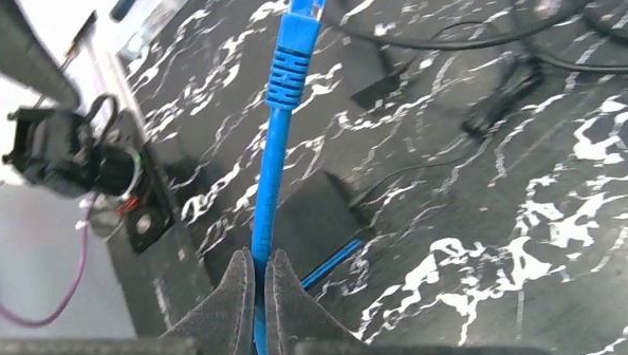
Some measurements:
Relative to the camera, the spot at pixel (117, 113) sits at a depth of 58 cm.
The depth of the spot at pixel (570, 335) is 29 cm.
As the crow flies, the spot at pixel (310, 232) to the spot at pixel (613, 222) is 20 cm.
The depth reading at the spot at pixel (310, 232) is 37 cm.
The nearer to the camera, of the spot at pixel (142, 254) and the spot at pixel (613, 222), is the spot at pixel (613, 222).
